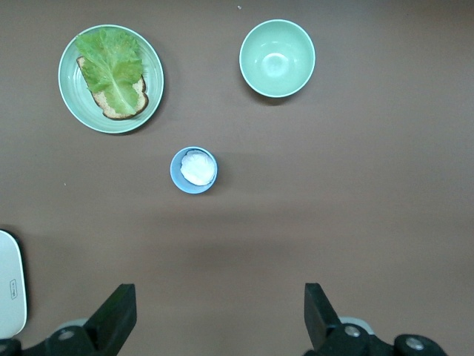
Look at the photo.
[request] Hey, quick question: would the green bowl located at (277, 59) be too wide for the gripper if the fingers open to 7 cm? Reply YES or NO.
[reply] YES
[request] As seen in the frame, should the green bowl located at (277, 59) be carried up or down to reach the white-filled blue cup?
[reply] down
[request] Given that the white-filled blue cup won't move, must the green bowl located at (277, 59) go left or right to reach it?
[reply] left
